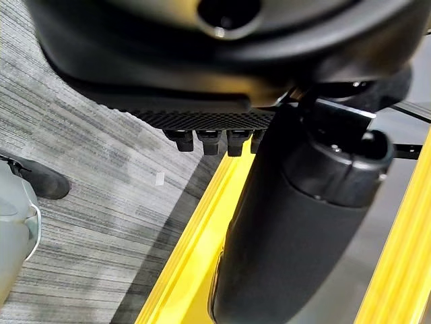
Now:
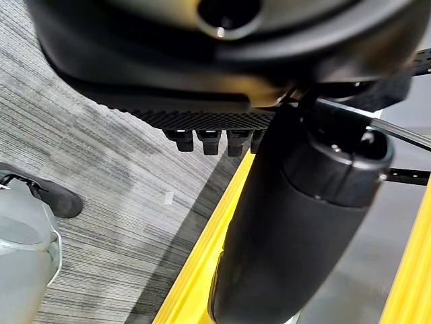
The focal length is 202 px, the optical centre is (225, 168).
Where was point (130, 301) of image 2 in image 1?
[126, 282]
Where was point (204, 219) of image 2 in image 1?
[196, 200]
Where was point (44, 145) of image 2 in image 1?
[25, 123]
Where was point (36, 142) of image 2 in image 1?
[15, 119]
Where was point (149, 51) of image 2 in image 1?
on the gripper
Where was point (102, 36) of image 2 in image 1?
on the gripper
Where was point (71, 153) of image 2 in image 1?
[54, 131]
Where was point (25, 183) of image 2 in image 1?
[5, 162]
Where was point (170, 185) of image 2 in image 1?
[161, 166]
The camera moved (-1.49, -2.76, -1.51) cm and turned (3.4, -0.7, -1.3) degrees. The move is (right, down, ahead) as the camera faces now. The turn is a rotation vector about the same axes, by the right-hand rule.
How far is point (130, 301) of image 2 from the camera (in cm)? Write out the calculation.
Same point in image 1: (126, 282)
Lens distortion: small
Without the rotation = (126, 282) rotated by (-3.4, 0.7, 1.3) degrees = (123, 295)
Shift in x = 123 - 130 = -7 px, too small to triangulate
Depth ≈ 58.9 cm
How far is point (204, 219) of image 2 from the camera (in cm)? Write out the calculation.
Same point in image 1: (196, 200)
Lens distortion: small
Without the rotation = (196, 200) rotated by (-3.4, 0.7, 1.3) degrees = (197, 212)
Shift in x = 197 - 204 = -7 px, too small to triangulate
Depth ≈ 72.0 cm
